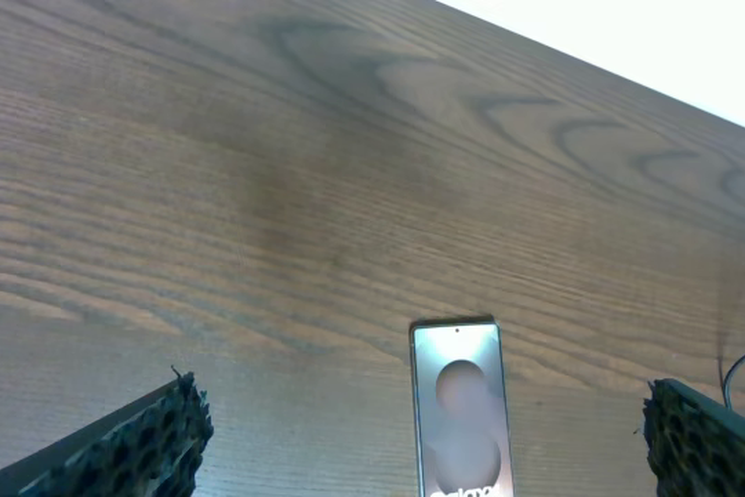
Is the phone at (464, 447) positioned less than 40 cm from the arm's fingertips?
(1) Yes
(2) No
1
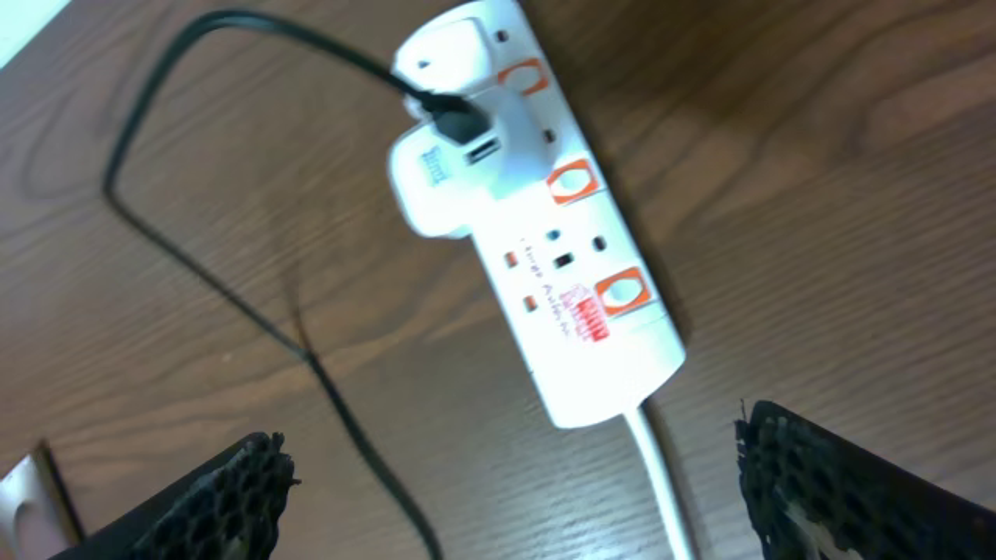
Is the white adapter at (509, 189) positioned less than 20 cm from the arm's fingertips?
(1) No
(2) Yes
2
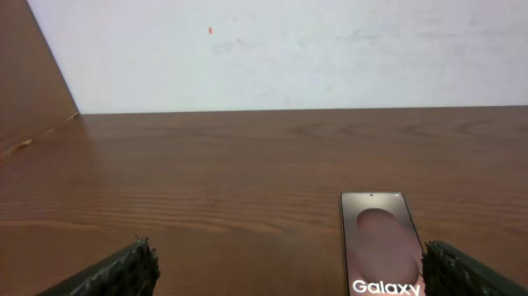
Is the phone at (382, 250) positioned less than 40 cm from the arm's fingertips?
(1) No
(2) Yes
2
